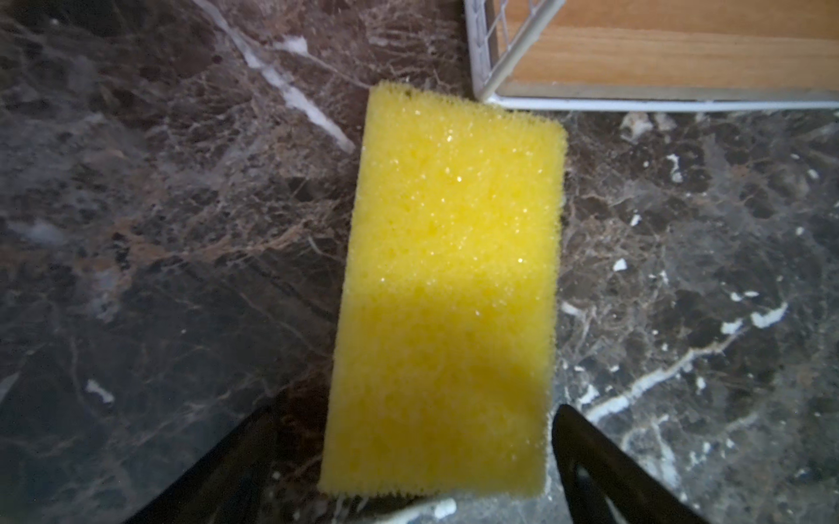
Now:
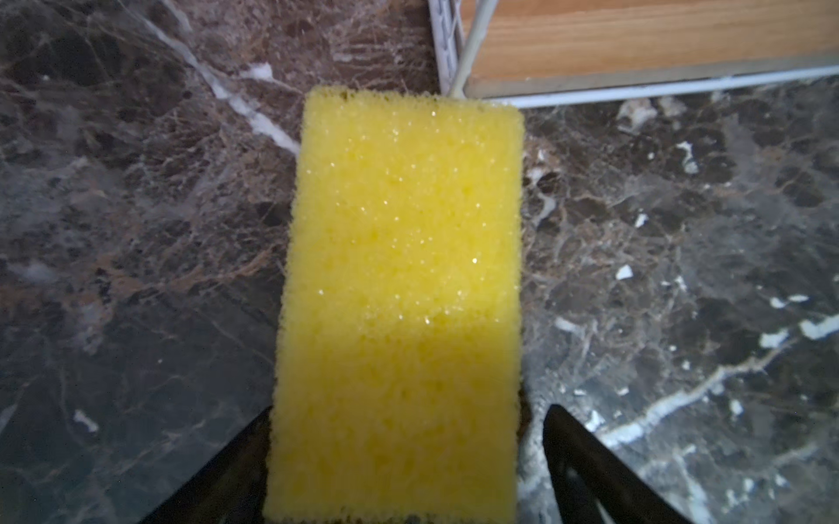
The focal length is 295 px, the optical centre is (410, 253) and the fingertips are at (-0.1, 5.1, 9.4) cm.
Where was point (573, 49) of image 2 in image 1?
[592, 62]
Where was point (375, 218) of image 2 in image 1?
[432, 214]
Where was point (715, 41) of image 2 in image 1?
[704, 69]
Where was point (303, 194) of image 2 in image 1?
[366, 185]
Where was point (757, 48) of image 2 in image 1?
[736, 78]
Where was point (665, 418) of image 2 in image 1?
[646, 392]
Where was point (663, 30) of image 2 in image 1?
[666, 54]
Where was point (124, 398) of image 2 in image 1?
[143, 369]
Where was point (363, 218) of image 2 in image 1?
[422, 212]
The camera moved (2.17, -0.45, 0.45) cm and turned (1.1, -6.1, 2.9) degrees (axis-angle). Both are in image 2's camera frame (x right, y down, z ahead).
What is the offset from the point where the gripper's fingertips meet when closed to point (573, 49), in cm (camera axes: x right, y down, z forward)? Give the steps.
In image 1: (592, 62)
Lens distortion: small
Without the rotation = (592, 62) rotated by (-1.1, 6.1, -2.9) degrees = (625, 46)
Shift in x = 625 - 573 = 52 px
Pixels from centre = 625 - 410 = 215 px
Depth = (focal length * move right - pixels from centre * move ahead) / shift = (295 * 2.17 - 215 * 0.45) / 52 = (640.15 - 96.75) / 52 = 543.4 / 52 = 10.4 cm
Right of the camera: about 5.8 cm
Down from the camera: about -6.7 cm
Offset = (right, down, depth) - fingertips = (5.8, -6.7, 10.4) - (-0.1, 5.1, 9.4) = (5.9, -11.8, 1.0) cm
Would closing now pinch that exact spot? no
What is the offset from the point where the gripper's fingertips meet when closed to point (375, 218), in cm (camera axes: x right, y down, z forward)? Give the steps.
In image 1: (432, 214)
Lens distortion: small
Without the rotation = (432, 214) rotated by (-1.1, 6.1, -2.9) degrees = (462, 217)
Shift in x = 462 - 375 = 87 px
Pixels from centre = 462 - 410 = 52 px
Depth = (focal length * move right - pixels from centre * move ahead) / shift = (295 * 2.17 - 52 * 0.45) / 87 = (640.15 - 23.4) / 87 = 616.75 / 87 = 7.1 cm
Right of the camera = (x - centre x) * depth / focal length = (375 - 410) * 7.1 / 295 = -0.8 cm
Down from the camera = (y - centre y) * depth / focal length = (218 - 253) * 7.1 / 295 = -0.8 cm
Offset = (right, down, depth) - fingertips = (-0.8, -0.8, 7.1) - (-0.1, 5.1, 9.4) = (-0.7, -5.9, -2.3) cm
Would closing now pinch that exact spot? no
